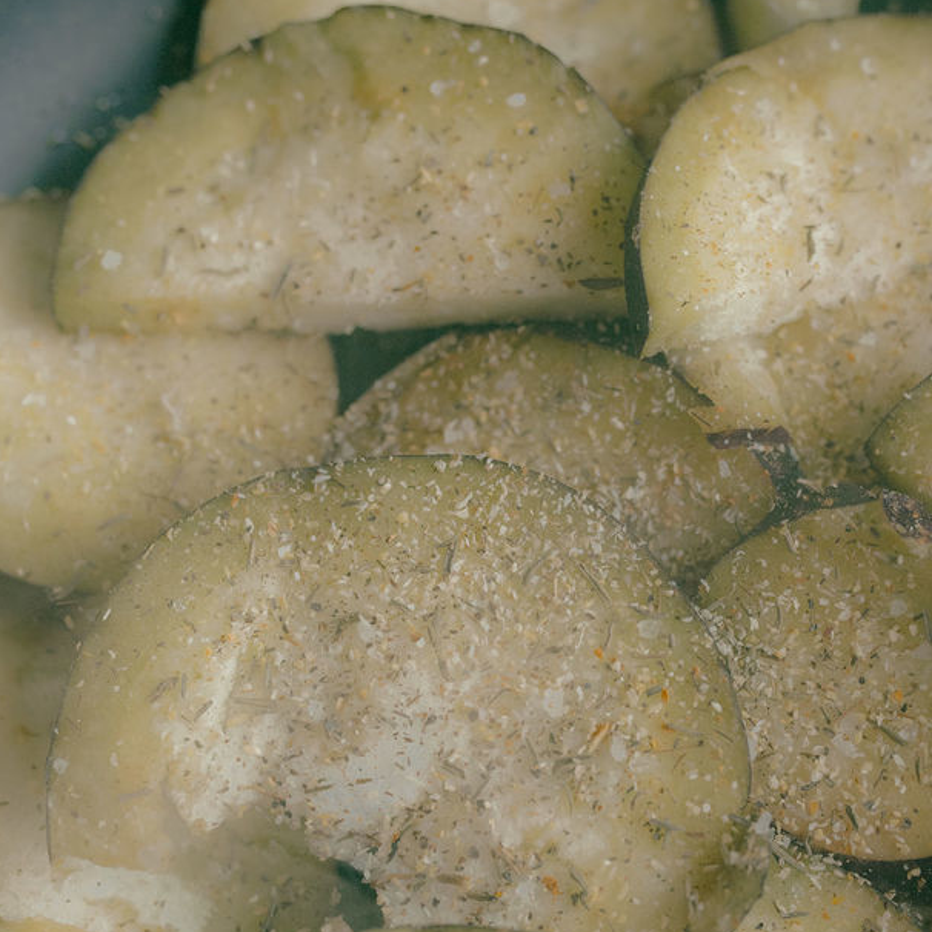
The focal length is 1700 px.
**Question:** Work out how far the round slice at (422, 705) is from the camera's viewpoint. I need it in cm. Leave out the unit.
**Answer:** 21.0

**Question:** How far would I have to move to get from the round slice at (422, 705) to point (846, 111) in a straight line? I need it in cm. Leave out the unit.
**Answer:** 10.5

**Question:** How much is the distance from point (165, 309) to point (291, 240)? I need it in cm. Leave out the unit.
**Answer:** 2.0

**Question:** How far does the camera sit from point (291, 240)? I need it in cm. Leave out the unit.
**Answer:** 23.7

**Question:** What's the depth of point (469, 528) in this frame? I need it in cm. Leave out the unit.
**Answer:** 21.4

